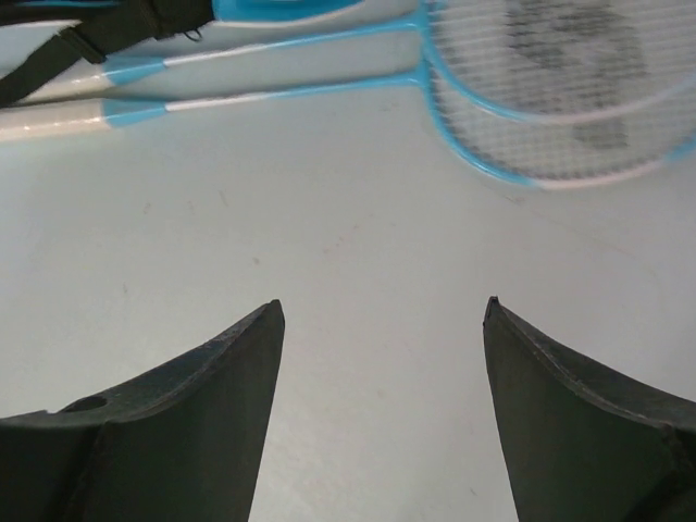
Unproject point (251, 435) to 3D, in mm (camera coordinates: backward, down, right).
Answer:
(-120, 44, -24)

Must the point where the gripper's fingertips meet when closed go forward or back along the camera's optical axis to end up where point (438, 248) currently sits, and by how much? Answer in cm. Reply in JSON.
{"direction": "forward", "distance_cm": 21.4}

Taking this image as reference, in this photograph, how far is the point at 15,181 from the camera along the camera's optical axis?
426mm

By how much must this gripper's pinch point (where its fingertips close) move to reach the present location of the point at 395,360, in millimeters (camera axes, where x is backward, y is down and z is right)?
(-217, 61, 27)

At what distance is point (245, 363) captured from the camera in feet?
0.37

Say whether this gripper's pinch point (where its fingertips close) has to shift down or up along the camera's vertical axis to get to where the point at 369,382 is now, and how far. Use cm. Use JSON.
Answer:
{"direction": "down", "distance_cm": 7.8}

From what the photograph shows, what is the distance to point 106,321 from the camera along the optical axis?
0.41 m

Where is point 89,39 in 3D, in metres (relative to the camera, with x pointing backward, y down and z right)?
(-0.289, -0.131, -0.152)

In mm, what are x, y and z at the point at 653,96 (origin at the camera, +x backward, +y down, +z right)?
(-324, -121, 224)

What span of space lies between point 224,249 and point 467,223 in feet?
0.65

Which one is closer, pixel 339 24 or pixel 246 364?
pixel 246 364

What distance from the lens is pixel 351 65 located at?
380 millimetres

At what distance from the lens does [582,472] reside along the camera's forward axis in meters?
0.07

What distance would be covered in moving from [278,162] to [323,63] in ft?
0.29

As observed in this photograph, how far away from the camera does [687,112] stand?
33.1cm

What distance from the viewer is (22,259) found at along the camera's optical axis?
423 mm

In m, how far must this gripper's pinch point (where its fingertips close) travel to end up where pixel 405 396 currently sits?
0.23

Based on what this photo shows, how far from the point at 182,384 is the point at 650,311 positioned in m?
0.36

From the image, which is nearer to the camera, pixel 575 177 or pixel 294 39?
pixel 575 177

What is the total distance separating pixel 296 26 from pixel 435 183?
172 millimetres

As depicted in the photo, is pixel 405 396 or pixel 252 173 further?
pixel 252 173

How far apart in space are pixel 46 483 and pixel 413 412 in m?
0.33

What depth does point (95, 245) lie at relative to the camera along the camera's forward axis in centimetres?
41.2

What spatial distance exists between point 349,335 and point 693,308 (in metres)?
0.26

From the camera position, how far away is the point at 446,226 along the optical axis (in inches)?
14.29
